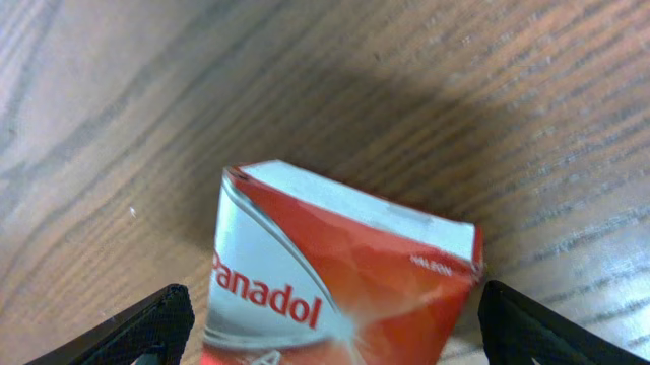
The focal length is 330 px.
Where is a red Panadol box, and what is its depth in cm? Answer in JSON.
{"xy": [346, 272], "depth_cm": 8.1}
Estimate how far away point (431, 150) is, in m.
0.10
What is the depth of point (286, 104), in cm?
12.2
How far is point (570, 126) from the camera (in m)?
0.09
